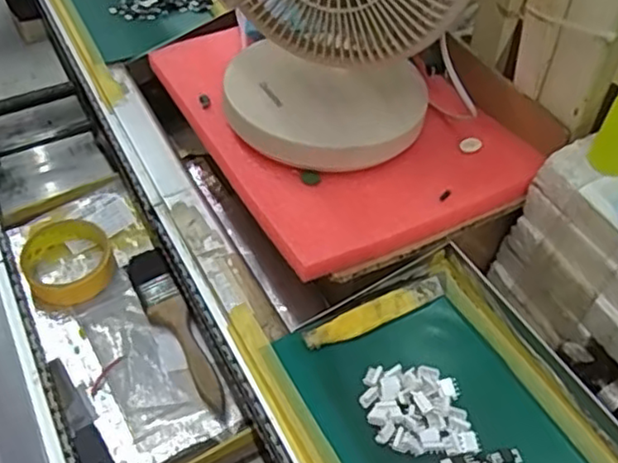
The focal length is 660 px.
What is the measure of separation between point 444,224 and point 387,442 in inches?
7.74

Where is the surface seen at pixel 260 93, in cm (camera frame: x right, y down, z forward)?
(-4.5, -12.6, 60.7)

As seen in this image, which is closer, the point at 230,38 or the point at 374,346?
the point at 374,346

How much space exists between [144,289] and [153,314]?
0.100ft

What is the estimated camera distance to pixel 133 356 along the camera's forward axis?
0.605m

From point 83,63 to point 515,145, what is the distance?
1.603 feet

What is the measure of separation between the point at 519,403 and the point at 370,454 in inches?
4.90

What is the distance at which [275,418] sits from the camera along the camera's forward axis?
481 mm

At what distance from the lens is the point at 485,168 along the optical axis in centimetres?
61.2

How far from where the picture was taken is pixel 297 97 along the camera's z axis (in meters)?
0.604

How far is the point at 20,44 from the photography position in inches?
40.60

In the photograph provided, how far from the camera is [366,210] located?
0.566m

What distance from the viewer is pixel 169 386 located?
0.587 meters

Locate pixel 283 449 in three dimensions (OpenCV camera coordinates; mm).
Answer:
(-18, 155, 471)

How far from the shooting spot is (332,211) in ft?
1.857

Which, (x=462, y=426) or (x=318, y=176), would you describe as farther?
(x=318, y=176)

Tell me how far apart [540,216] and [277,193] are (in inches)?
9.22

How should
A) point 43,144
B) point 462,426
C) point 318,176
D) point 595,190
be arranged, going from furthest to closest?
point 43,144
point 318,176
point 595,190
point 462,426

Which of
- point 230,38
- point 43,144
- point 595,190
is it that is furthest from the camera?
point 43,144

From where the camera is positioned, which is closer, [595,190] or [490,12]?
[595,190]

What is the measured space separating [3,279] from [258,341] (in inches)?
9.12

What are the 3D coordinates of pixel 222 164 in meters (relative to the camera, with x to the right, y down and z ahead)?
(-0.081, -0.063, 0.619)

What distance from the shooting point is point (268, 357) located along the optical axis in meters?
0.504
